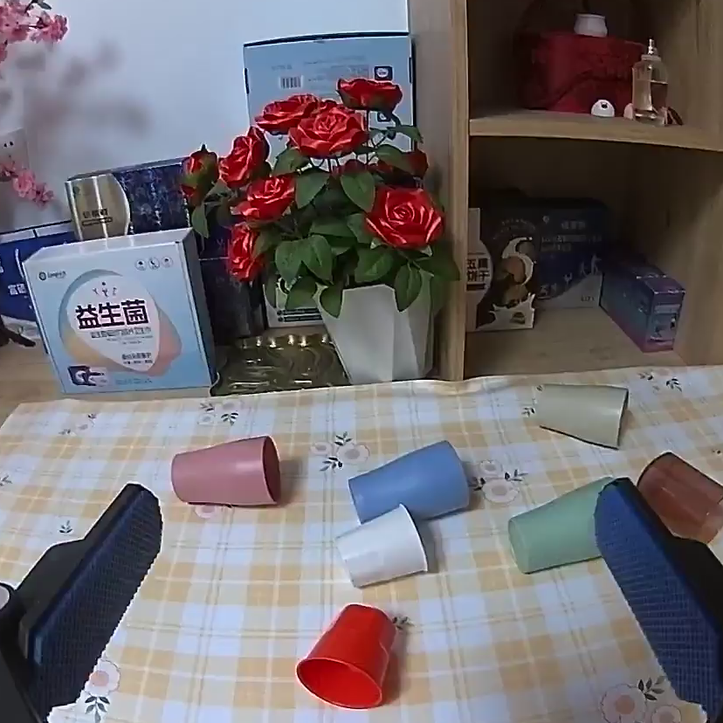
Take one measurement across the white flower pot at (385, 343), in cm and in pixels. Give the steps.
Real size ≈ 13.0 cm
Edges: (332, 338), (431, 328)
Size in pixels = √((431 - 332)² + (338 - 328)²) = 100 px
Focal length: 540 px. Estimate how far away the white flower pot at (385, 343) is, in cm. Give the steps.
Distance from the camera = focal length · real size / size in pixels = 540 · 13.0 / 100 = 70.2 cm
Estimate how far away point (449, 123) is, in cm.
57.1
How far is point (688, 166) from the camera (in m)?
0.721
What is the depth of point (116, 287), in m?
0.707
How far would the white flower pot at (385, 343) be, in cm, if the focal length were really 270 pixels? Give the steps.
Distance from the camera = focal length · real size / size in pixels = 270 · 13.0 / 100 = 35.1 cm
